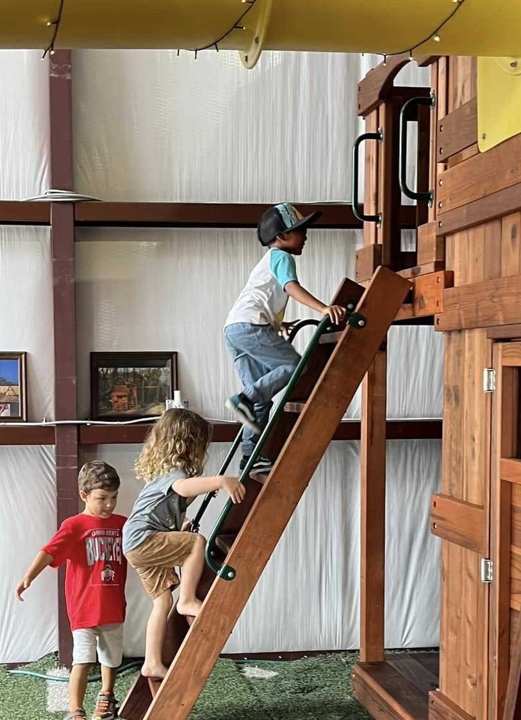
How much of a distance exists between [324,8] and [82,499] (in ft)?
13.4

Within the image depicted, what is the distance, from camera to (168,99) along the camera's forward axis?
7.37m

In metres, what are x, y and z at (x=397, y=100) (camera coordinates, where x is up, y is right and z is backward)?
(1.43, 0.76, -6.05)

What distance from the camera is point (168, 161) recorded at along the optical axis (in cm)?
736

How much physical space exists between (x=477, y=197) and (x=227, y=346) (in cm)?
299

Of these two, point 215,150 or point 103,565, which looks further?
point 215,150

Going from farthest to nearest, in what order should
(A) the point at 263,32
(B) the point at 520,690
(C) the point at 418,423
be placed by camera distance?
(C) the point at 418,423 > (B) the point at 520,690 > (A) the point at 263,32

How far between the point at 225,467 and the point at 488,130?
241cm

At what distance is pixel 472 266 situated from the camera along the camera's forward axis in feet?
15.7

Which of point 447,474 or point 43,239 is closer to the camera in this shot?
point 447,474

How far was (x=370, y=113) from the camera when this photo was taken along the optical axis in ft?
20.9

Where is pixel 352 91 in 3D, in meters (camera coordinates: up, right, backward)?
(1.83, 0.63, -7.52)

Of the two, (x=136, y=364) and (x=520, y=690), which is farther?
(x=136, y=364)

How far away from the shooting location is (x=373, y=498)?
6287 millimetres

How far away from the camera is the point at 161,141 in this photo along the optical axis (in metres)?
7.36

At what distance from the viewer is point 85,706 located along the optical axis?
6271 mm

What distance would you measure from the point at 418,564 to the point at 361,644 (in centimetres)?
126

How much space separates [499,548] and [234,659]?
3.43m

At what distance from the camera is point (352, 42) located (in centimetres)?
372

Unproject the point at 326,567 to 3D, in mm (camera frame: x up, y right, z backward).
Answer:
(-1417, 452, -7494)

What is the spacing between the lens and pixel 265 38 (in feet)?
11.9

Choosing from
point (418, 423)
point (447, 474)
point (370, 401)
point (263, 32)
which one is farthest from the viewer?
point (418, 423)

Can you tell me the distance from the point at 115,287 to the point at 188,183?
844mm
